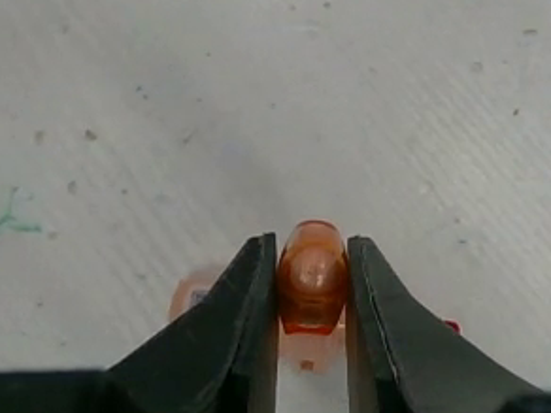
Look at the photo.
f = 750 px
[request] The surface at 302,251 is how far from the camera? Roughly is fine.
[reply] approx. 14 cm
[request] Please give distance of the surface at 314,53 from the surface at 514,214. Roughly is fine.
[reply] approx. 8 cm
[request] Tell me the distance from the camera to the surface at 514,214. Roughly is fine.
[reply] approx. 21 cm
